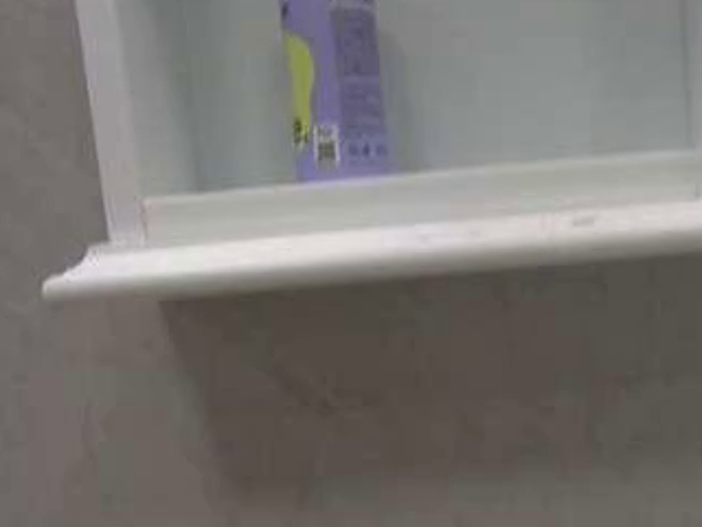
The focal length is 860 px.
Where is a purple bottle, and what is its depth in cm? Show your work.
Location: (325, 3)
Opposite edges: (286, 49), (376, 40)
Size in the image = √((376 - 286)² + (49 - 40)²) = 90 px
Physical size ≈ 4.1 cm
Depth = focal length · physical size / size in the image = 860 · 4.1 / 90 = 39.2 cm
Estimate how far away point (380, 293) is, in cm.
46.6
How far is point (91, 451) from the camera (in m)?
0.48
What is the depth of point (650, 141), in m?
0.46
